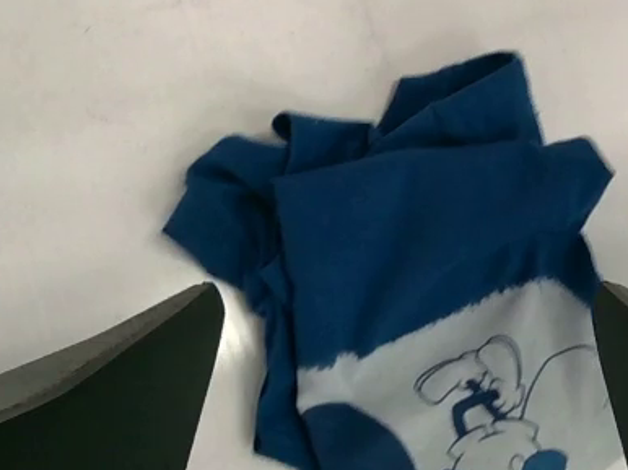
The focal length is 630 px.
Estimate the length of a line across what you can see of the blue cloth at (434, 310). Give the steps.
True size ≈ 16.2 cm
Opposite edges: (266, 380), (586, 247)
Apparent size = √((586 − 266)² + (380 − 247)²) = 347 px
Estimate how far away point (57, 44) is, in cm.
27.5
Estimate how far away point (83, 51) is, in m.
0.279
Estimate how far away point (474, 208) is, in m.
0.289
